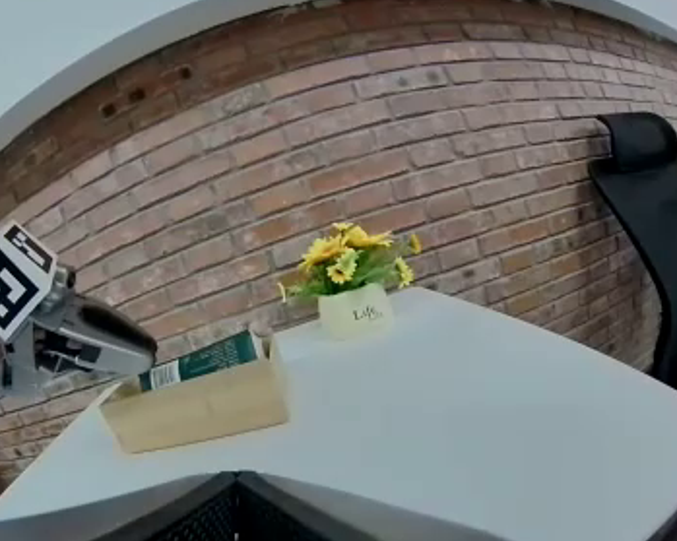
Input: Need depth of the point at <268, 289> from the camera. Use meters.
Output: 0.631 meters
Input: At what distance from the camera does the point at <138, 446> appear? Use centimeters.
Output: 25.8 centimeters
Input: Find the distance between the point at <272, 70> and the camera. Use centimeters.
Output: 60.7 centimeters
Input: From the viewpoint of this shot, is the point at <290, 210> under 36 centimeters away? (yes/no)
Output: no
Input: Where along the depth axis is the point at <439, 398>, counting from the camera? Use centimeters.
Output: 28.5 centimeters
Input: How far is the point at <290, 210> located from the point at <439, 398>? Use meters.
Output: 0.475 meters
